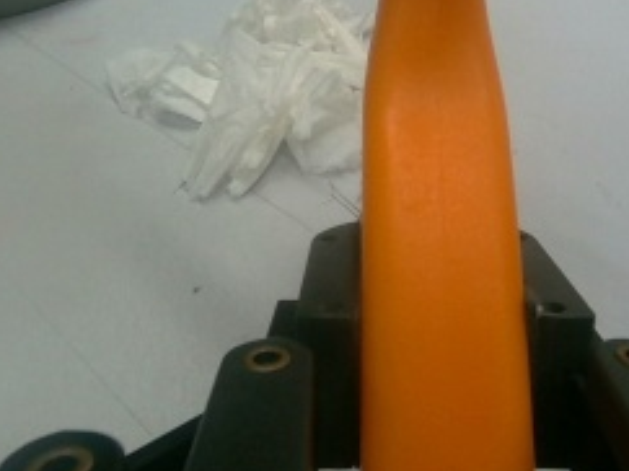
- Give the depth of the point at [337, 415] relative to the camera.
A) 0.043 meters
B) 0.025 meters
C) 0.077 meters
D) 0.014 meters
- C) 0.077 meters
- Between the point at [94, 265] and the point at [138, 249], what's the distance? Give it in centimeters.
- 1.8 centimeters
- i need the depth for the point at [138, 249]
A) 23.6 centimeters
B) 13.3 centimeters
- A) 23.6 centimeters
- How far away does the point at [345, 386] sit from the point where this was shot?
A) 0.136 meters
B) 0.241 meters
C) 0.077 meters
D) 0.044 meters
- C) 0.077 meters
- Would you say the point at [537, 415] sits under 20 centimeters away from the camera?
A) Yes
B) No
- A) Yes
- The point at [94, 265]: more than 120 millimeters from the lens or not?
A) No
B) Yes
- B) Yes
